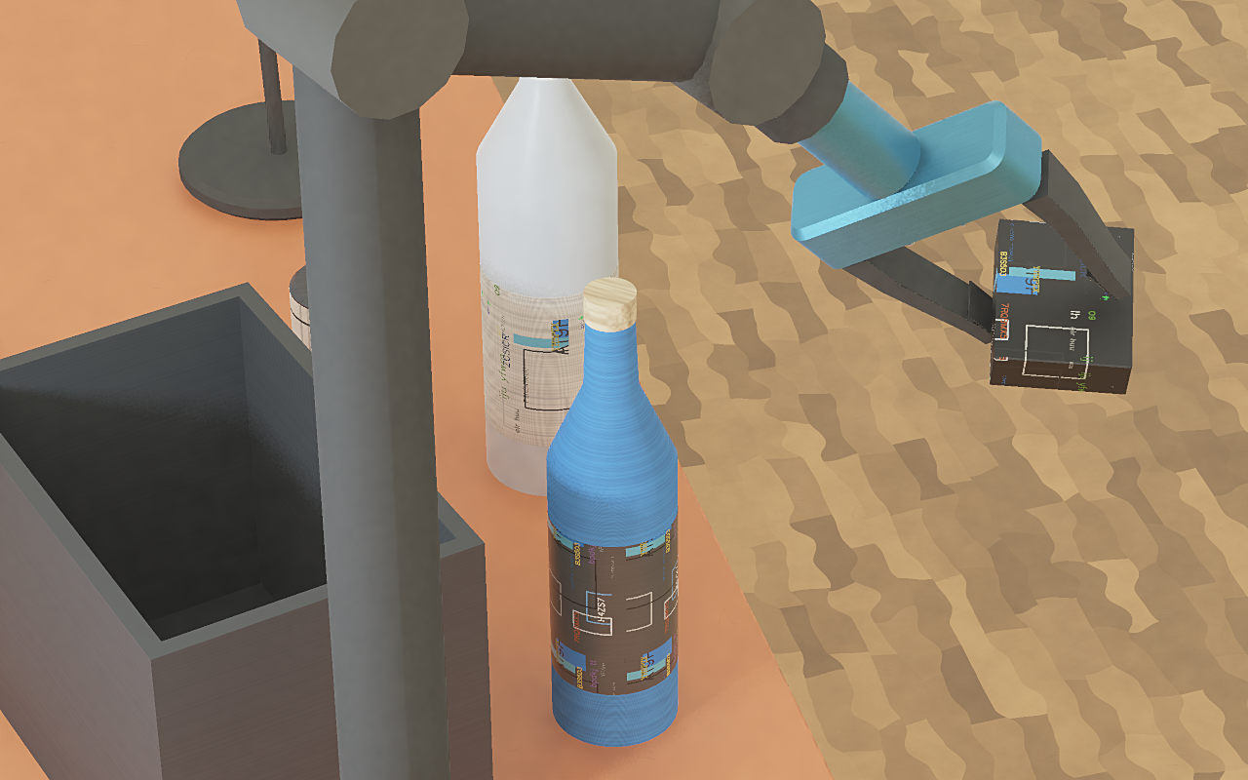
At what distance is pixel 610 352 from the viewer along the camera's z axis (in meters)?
2.256

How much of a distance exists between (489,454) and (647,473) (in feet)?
1.115

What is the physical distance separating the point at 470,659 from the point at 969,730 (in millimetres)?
1695

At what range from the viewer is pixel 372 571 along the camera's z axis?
1913 millimetres

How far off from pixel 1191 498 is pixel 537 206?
1.832 metres

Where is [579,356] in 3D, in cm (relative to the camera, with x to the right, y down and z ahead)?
(-2.8, -2.1, 253.9)

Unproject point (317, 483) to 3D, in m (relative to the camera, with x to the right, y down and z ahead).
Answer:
(-0.181, 0.055, 2.372)

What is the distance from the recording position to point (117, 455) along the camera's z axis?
7.907 feet

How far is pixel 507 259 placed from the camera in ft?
8.206

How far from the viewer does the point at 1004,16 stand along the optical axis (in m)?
4.993

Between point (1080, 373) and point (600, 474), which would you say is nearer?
point (1080, 373)

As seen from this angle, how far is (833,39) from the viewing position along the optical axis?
4950 millimetres

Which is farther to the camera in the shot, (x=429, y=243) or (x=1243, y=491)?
(x=1243, y=491)

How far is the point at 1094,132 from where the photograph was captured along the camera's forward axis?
476.6 cm

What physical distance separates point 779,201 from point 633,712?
2.311 metres

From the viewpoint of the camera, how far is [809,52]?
196.5 cm

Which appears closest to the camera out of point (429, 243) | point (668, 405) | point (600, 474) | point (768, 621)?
point (600, 474)

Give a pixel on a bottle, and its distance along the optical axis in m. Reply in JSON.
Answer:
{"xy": [539, 266], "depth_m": 2.495}
